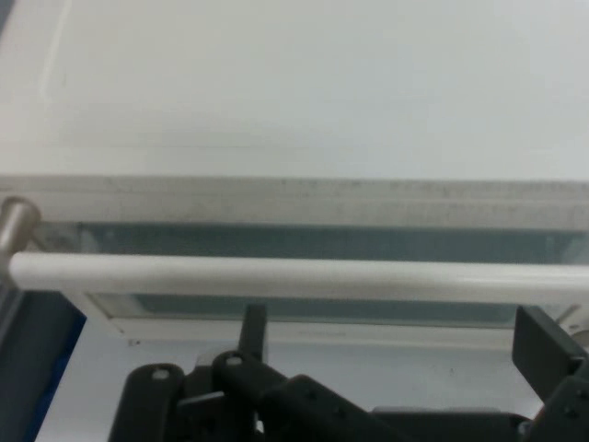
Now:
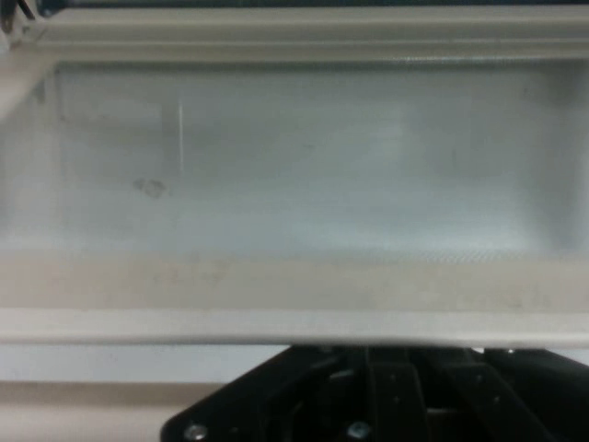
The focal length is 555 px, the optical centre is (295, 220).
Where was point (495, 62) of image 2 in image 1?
[427, 348]
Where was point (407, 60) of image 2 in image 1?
[370, 344]
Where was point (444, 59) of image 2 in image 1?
[394, 345]
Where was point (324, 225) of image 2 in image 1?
out of view
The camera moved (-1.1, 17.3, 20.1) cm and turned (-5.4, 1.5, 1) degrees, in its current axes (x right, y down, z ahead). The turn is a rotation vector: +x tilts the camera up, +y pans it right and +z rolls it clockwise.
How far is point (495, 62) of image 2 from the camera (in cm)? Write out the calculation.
Same point in image 1: (427, 348)
Lens distortion: small
Corrected for the turn = (427, 348) rotated by (5.4, -1.5, -1) degrees = (411, 291)
Shift in y = 291 - 62 = 229 px
Pixels from centre = 291 - 220 = 71 px
Depth = (focal length * move down - pixels from centre * move ahead) / shift = (555 * 17.3 - 71 * 20.1) / 229 = (9601.5 - 1427.1) / 229 = 8174.4 / 229 = 35.7 cm
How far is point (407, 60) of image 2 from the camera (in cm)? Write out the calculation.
Same point in image 1: (370, 344)
Lens distortion: small
Corrected for the turn = (370, 344) rotated by (5.4, -1.5, -1) degrees = (356, 289)
Shift in y = 289 - 60 = 229 px
Pixels from centre = 289 - 220 = 69 px
Depth = (focal length * move down - pixels from centre * move ahead) / shift = (555 * 17.3 - 69 * 20.1) / 229 = (9601.5 - 1386.9) / 229 = 8214.6 / 229 = 35.9 cm
